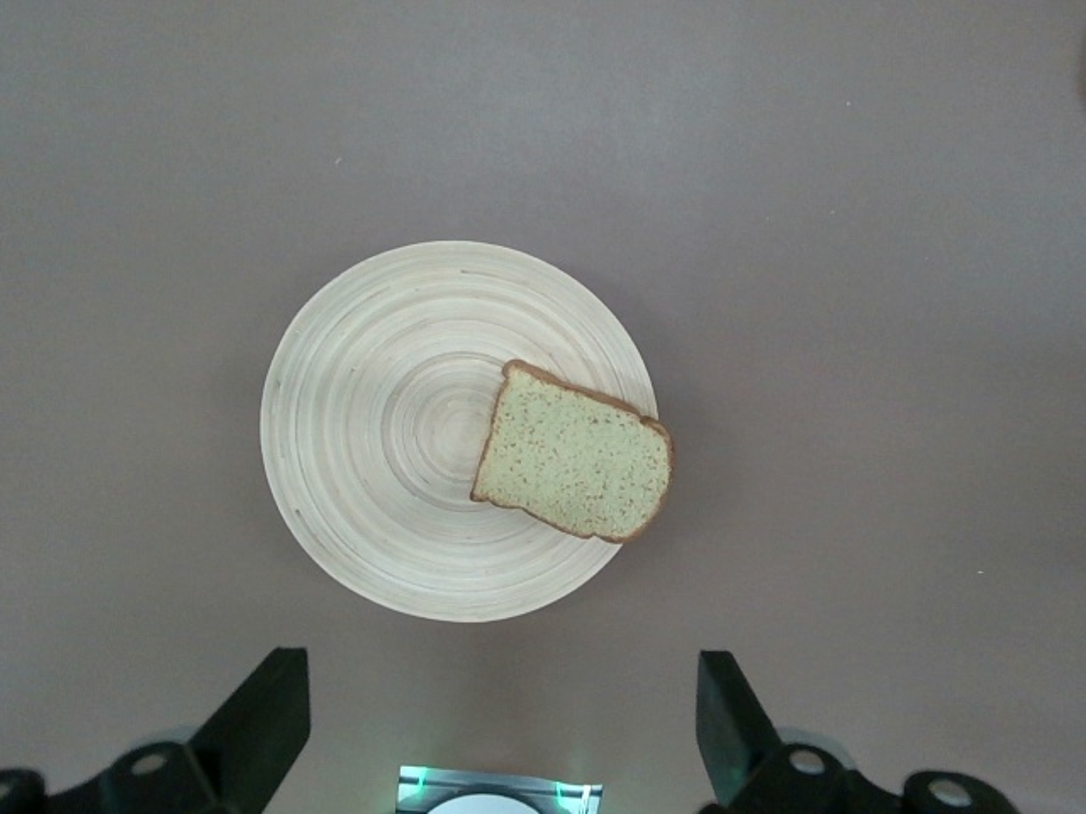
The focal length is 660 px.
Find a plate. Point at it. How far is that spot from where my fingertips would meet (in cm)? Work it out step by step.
Where the fingertips would meet: at (507, 662), depth ≈ 16.4 cm
Plate: at (382, 382), depth ≈ 50.5 cm
Forward = object depth − fingertip depth = 50.5 − 16.4 = 34.1 cm
Right of the fingertips ≈ -11.7 cm
Down from the fingertips ≈ -8.7 cm
Total distance = √(forward² + right² + down²) = √(34.1² + (-11.7)² + (-8.7)²) = 37.1 cm
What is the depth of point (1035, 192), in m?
0.488
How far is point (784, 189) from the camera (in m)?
0.485
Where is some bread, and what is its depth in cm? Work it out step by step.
Pixel: (574, 458)
Edges: (490, 427), (666, 489)
Apparent size = √((666 − 490)² + (489 − 427)²) = 187 px
True size ≈ 13.9 cm
Depth = focal length × true size / apparent size = 660 × 13.9 / 187 = 49.1 cm
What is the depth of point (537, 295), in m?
0.474
